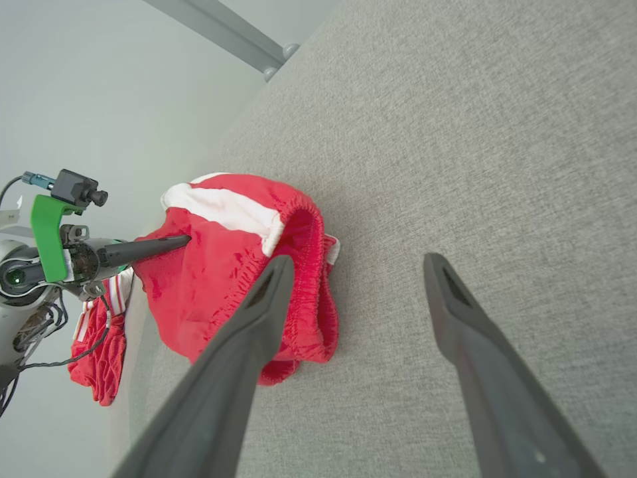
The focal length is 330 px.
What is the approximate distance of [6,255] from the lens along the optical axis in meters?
0.327

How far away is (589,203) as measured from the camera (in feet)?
0.375

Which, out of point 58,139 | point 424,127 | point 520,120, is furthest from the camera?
point 58,139

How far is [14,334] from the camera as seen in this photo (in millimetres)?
339

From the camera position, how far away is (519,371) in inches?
2.43

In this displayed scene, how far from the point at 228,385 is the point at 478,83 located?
0.172 m

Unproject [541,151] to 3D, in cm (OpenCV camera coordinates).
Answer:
(9.4, -3.7, 13.0)

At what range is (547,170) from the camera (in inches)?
5.00

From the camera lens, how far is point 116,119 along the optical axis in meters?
0.762

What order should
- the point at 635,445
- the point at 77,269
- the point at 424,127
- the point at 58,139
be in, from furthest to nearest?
the point at 58,139
the point at 77,269
the point at 424,127
the point at 635,445

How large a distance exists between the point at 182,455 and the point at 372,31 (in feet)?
0.875

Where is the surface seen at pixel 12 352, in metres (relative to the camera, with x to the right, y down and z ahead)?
(-0.309, 0.115, 0.342)

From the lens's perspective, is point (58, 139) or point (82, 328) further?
point (58, 139)

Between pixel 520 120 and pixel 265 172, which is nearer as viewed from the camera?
pixel 520 120

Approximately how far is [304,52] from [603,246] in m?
0.308

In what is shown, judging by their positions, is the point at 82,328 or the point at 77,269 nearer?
the point at 77,269

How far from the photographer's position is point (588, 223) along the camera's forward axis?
0.113m

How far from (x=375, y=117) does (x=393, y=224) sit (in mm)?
76

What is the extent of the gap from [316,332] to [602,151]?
14.8 centimetres

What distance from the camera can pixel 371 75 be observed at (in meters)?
0.220

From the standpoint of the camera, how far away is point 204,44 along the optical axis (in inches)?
24.20

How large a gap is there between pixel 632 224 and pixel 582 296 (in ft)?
0.098

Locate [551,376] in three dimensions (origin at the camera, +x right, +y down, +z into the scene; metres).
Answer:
(0.087, 0.052, 0.115)
